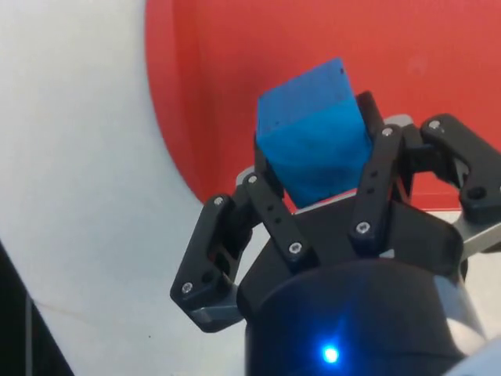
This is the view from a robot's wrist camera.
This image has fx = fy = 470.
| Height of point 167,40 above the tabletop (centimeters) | 2.8 |
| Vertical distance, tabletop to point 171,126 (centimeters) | 3.0 |
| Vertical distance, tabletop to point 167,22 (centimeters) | 2.8 |
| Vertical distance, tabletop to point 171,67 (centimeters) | 2.9 |
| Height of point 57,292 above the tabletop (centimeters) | 0.0 |
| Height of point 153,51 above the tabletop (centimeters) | 2.9 |
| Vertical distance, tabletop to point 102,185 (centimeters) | 0.0 |
